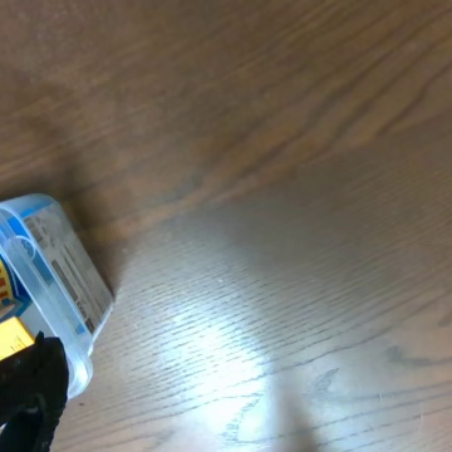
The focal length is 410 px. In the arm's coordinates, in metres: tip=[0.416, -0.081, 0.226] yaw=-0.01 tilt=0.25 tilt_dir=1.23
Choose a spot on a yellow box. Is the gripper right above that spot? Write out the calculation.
Yellow box: pixel (4, 339)
Spot straight below the gripper: (245, 210)
Error right in the picture ≈ -0.149 m
Error up in the picture ≈ -0.066 m
Picture right, in the arm's axes = (cos(yaw), sin(yaw)) = (cos(-0.01), sin(-0.01)) = (1.000, -0.010)
Picture up, in the arm's axes = (-sin(yaw), cos(yaw)) = (0.010, 1.000)
Move = error right * picture right + error up * picture up = -0.149 * (1.000, -0.010) + (-0.066) * (0.010, 1.000) = (-0.150, -0.065) m
New position = tip + move = (0.416, -0.081) + (-0.150, -0.065) = (0.266, -0.146) m
Distance to move = sqrt((-0.150)^2 + (-0.065)^2) = 0.163 m
Lined up (within 0.02 m)? 0.163 >= 0.02, so no
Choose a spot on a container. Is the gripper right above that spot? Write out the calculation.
Container: pixel (63, 303)
Spot straight below the gripper: (245, 210)
Error right in the picture ≈ -0.119 m
Error up in the picture ≈ -0.051 m
Picture right, in the arm's axes = (cos(yaw), sin(yaw)) = (cos(-0.01), sin(-0.01)) = (1.000, -0.010)
Picture up, in the arm's axes = (-sin(yaw), cos(yaw)) = (0.010, 1.000)
Move = error right * picture right + error up * picture up = -0.119 * (1.000, -0.010) + (-0.051) * (0.010, 1.000) = (-0.120, -0.050) m
New position = tip + move = (0.416, -0.081) + (-0.120, -0.050) = (0.296, -0.131) m
Distance to move = sqrt((-0.120)^2 + (-0.050)^2) = 0.130 m
Lined up (within 0.02 m)? 0.130 >= 0.02, so no
